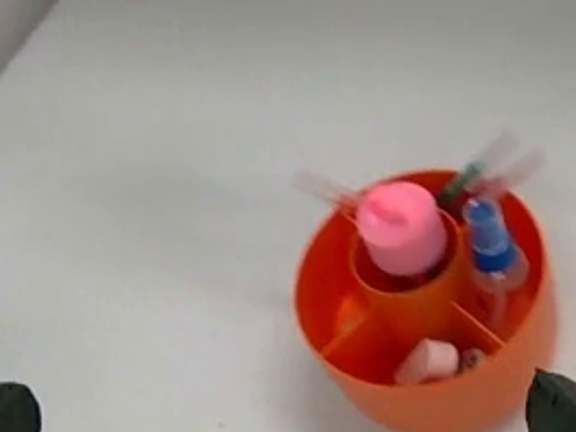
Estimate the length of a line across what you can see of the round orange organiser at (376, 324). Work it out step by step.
Physical span: about 14.3 cm
Opposite edges: (304, 331), (553, 308)
Apparent span = sqrt((553 - 304)^2 + (331 - 308)^2) = 250 px
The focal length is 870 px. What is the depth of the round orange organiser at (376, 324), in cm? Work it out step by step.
Distance = focal length * physical span / apparent span = 870 * 14.3 / 250 = 49.8 cm
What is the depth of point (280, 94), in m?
0.748
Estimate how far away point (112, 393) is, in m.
0.636
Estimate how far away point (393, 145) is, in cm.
67.4
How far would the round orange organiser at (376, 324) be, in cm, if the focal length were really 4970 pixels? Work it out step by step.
Distance = focal length * physical span / apparent span = 4970 * 14.3 / 250 = 284.3 cm
